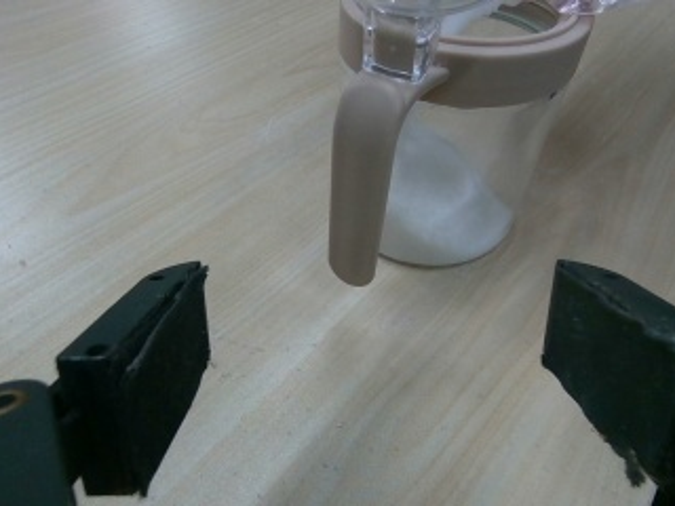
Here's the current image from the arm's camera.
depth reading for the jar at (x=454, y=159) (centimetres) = 15.3
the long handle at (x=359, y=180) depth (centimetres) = 12.9
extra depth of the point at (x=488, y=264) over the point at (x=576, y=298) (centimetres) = 11.6
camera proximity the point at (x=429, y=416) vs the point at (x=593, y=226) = point at (x=429, y=416)
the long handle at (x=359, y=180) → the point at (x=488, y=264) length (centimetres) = 9.4
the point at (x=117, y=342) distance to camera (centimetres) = 6.8
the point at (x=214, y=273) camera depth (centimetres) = 19.2
